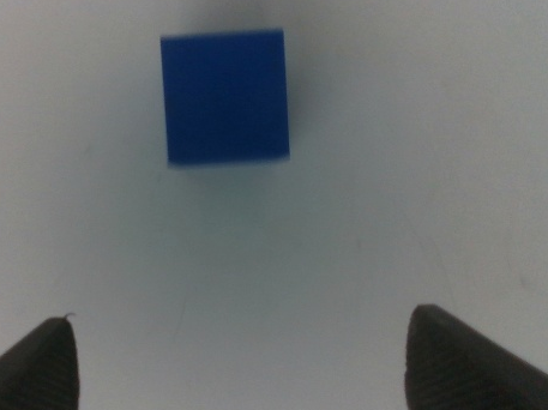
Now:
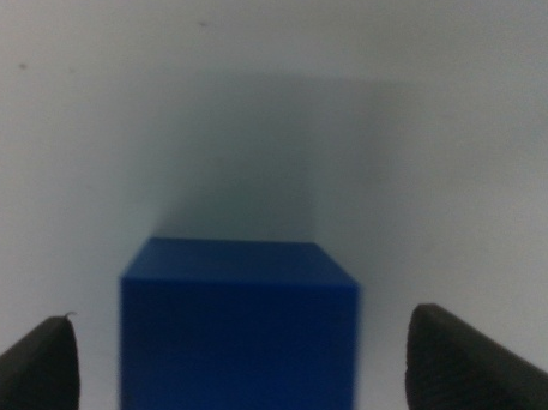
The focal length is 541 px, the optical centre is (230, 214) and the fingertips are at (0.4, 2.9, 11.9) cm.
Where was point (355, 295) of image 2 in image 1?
[282, 40]
